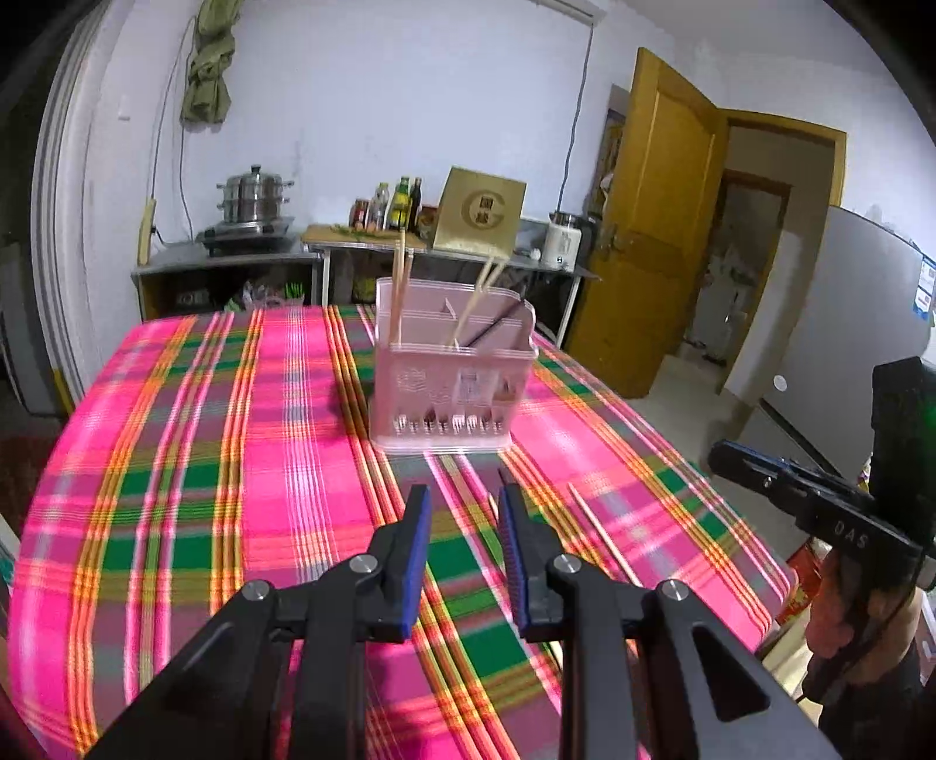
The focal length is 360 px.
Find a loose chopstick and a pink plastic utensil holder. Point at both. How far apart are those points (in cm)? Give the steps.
Loose chopstick: at (608, 540), depth ≈ 28.8 cm
Pink plastic utensil holder: at (453, 388), depth ≈ 31.8 cm
Difference across the image ≈ 19.4 cm
Depth difference = 31.8 - 28.8 = 3.0 cm
Straight-line distance = √(difference across the image² + depth difference²) = √(19.4² + 3.0²) = 19.6 cm
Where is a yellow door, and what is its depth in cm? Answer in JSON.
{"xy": [650, 222], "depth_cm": 141.2}
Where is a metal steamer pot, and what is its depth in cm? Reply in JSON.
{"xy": [254, 195], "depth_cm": 95.5}
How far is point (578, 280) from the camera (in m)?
1.41
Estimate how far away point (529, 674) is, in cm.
18.0
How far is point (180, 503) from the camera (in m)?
0.22
